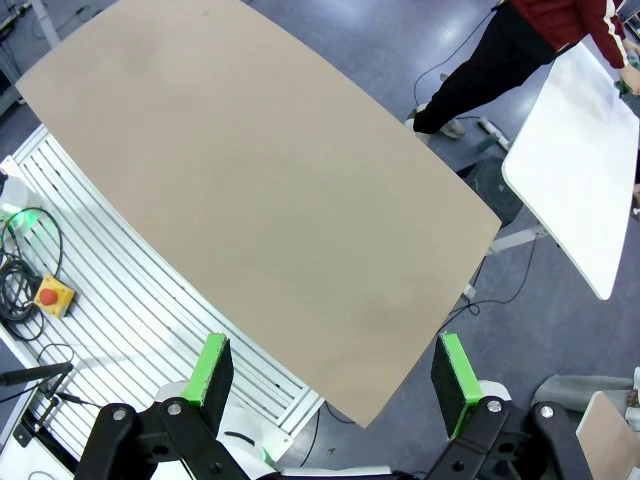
Prompt: Measure how much further back the spot at pixel (384,47) is relative to the spot at pixel (113,103). Answer in m. Round it. Leave out the unit.
Response: 1.3

Prompt: The spot at pixel (248,273) nearer to the lens than the spot at pixel (359,23)?
Response: yes

Prompt: Of the spot at pixel (285,17) and the spot at pixel (348,228), which lies nearer to the camera?
Response: spot at pixel (348,228)

Prompt: From the camera, how far is the spot at pixel (400,117) in m? Round it. Leave out the unit.
Response: 1.9

